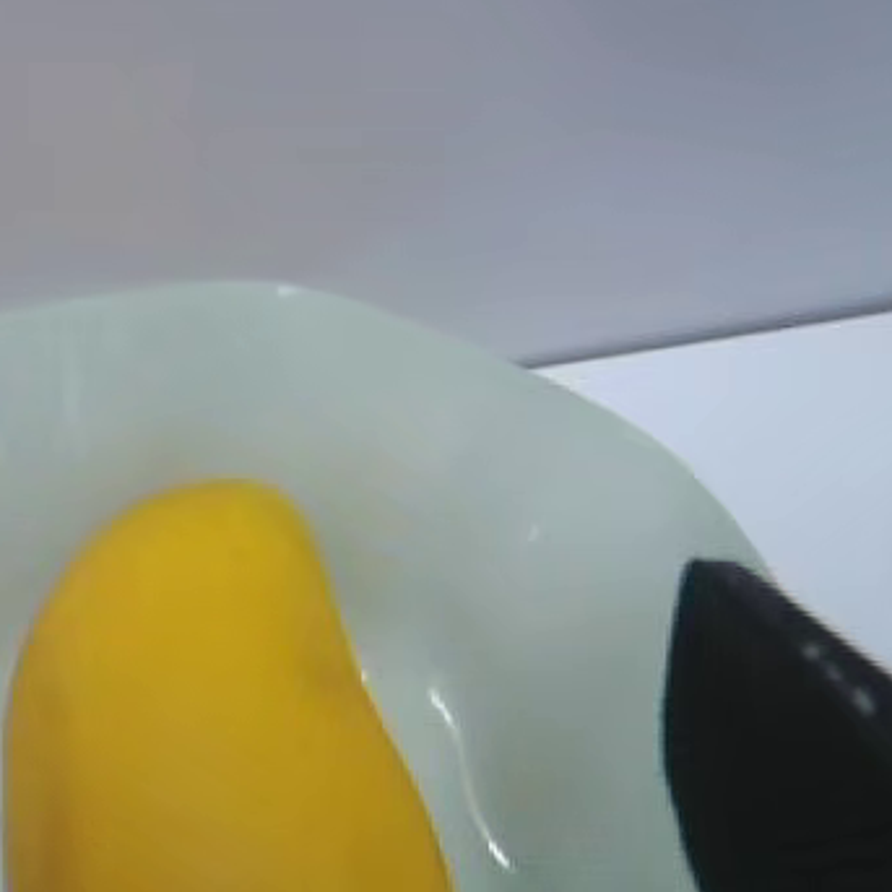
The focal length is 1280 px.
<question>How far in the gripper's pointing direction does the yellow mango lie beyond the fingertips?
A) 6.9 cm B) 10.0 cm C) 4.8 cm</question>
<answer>C</answer>
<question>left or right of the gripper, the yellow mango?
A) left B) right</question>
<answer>A</answer>
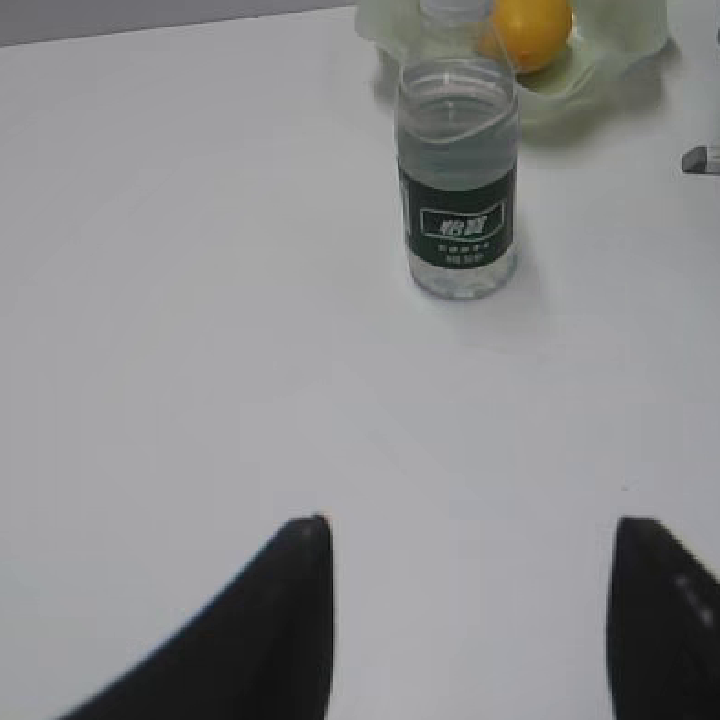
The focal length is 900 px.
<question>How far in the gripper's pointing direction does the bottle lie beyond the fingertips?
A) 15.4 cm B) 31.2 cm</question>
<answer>B</answer>
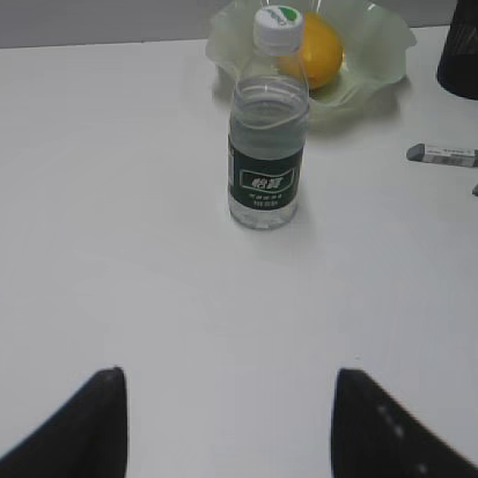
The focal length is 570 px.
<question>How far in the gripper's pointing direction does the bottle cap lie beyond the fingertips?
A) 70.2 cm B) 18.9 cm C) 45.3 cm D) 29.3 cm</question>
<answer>D</answer>
